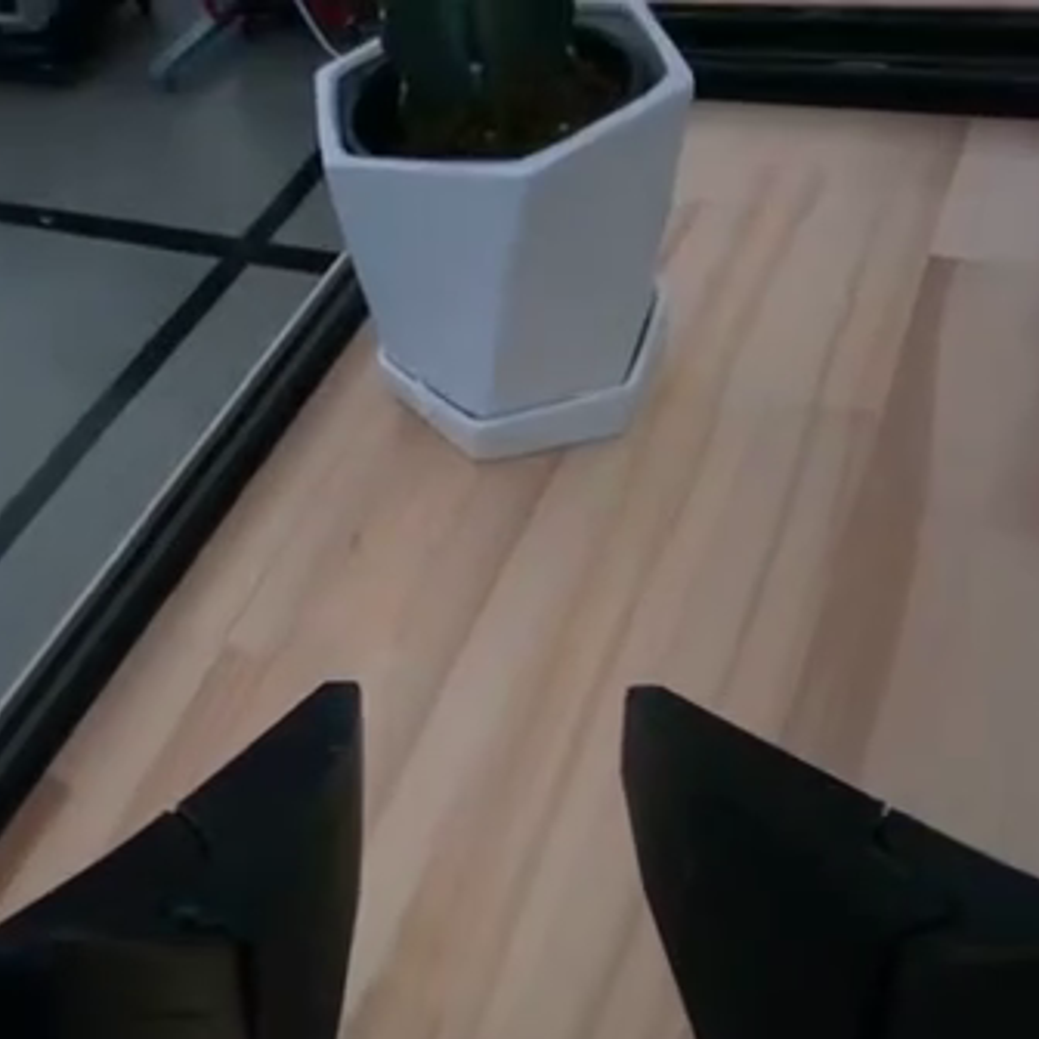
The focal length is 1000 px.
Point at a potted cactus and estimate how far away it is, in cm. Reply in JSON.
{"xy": [502, 112], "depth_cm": 34.2}
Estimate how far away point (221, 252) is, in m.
2.174
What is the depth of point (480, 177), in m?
0.326
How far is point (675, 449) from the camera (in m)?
0.423
